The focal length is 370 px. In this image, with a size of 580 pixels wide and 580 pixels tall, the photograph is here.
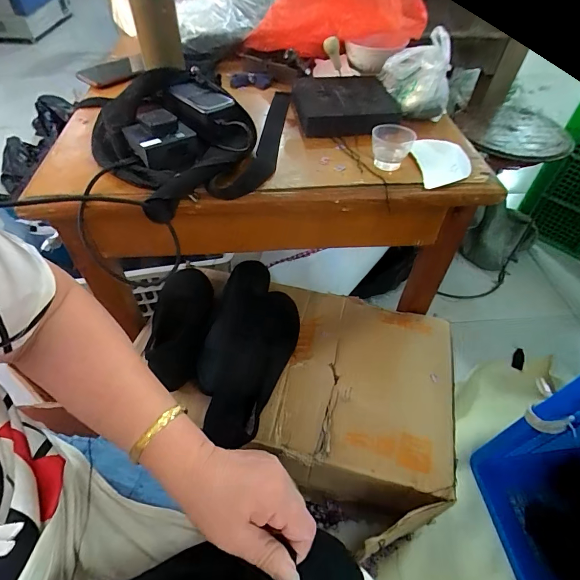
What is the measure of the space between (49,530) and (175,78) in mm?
583

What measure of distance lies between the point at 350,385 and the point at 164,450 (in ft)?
1.180

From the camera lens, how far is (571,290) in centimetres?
115.1

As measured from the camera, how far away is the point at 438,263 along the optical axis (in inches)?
25.23

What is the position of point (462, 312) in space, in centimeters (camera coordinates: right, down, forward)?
(50.2, 6.5, 107.1)

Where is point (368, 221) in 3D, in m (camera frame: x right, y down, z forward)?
(0.106, -0.093, 0.500)

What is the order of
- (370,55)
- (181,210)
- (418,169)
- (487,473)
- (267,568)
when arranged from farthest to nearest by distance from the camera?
(487,473) → (370,55) → (418,169) → (181,210) → (267,568)

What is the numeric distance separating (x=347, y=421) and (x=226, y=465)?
0.308 metres

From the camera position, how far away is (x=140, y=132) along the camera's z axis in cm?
48.3

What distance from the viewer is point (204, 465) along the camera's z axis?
29.3 cm

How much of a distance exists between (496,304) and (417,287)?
562mm

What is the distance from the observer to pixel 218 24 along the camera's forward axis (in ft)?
2.269

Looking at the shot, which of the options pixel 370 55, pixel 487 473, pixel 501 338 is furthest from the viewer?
pixel 501 338

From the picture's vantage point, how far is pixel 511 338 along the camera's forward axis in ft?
3.529

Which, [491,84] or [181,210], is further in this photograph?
[491,84]

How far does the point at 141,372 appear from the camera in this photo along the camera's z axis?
312 millimetres

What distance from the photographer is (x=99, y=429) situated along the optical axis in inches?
11.97

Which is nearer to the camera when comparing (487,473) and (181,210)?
(181,210)

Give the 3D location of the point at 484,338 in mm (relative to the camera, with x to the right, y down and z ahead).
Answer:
(557, 138, 1057)

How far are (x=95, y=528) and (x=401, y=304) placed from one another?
1.899 feet

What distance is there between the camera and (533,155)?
0.878 m

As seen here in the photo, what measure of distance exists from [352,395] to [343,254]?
0.456m

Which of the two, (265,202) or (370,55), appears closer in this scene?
(265,202)
